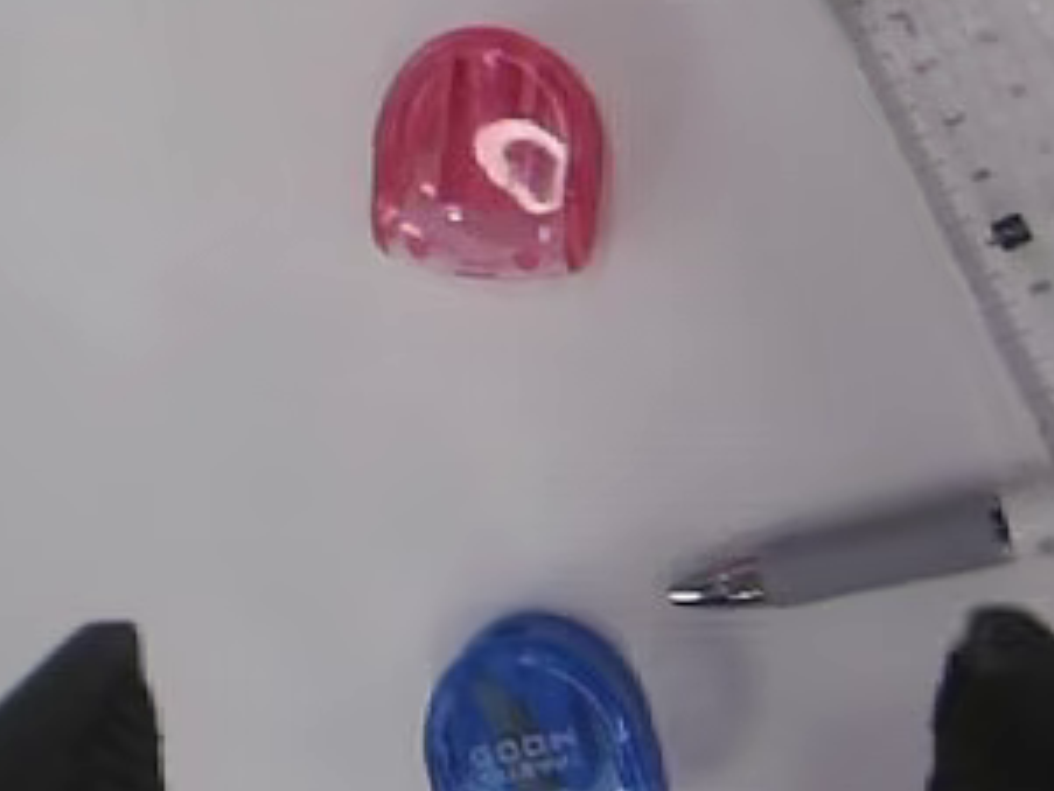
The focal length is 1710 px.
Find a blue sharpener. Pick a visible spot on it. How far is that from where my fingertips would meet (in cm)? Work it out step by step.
Where the fingertips would meet: pixel (537, 666), depth ≈ 12.1 cm
Blue sharpener: pixel (541, 747), depth ≈ 28.0 cm
Forward = object depth - fingertip depth = 28.0 - 12.1 = 15.9 cm
Right of the fingertips ≈ -0.1 cm
Down from the fingertips ≈ 4.6 cm
Straight-line distance = √(forward² + right² + down²) = √(15.9² + (-0.1)² + 4.6²) = 16.6 cm
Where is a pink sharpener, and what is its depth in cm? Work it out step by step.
Position in the image: (491, 159)
Edges: (485, 274), (498, 29)
Apparent size = √((498 - 485)² + (274 - 29)²) = 245 px
Physical size ≈ 4.0 cm
Distance from the camera = focal length · physical size / apparent size = 1710 · 4.0 / 245 = 27.9 cm
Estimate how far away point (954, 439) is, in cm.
28.3
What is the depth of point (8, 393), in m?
0.316
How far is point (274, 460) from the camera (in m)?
0.307
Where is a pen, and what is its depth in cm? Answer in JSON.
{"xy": [898, 544], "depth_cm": 27.8}
